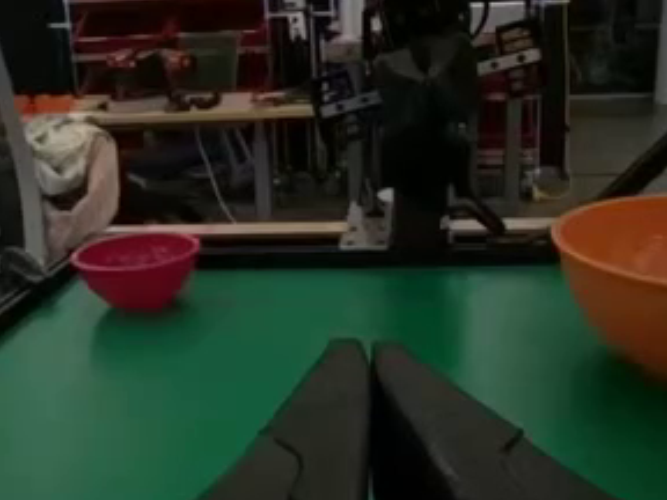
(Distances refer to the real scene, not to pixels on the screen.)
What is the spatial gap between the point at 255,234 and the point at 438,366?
36.8cm

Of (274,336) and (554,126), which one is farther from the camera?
(554,126)

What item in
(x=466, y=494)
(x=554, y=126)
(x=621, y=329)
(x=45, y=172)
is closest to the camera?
(x=466, y=494)

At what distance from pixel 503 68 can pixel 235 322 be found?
0.992 feet

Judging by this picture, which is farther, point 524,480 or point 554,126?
point 554,126

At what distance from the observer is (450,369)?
540mm

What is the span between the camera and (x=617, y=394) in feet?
1.61

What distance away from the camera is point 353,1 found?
239.1cm

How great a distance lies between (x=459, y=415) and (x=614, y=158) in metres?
3.93

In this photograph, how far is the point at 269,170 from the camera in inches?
103.25

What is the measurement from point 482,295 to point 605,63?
14.379ft

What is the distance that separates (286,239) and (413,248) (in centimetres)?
15.9

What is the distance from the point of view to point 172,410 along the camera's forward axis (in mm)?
501

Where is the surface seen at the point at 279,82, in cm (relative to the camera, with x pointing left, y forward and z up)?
(23.6, 322.5, 72.1)

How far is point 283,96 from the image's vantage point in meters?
2.75

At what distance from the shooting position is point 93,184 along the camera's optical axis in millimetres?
1891

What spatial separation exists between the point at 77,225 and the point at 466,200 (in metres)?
1.36

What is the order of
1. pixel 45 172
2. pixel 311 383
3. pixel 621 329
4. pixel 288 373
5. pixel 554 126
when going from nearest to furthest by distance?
pixel 311 383 < pixel 621 329 < pixel 288 373 < pixel 45 172 < pixel 554 126

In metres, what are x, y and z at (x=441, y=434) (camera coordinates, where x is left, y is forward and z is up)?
(-0.011, 0.075, -0.018)

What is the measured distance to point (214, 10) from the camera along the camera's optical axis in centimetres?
368.8

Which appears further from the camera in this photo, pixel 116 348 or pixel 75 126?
pixel 75 126

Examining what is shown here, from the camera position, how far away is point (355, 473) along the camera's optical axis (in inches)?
2.63

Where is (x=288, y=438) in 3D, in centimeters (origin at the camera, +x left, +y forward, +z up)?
(0.4, 7.4, -1.9)
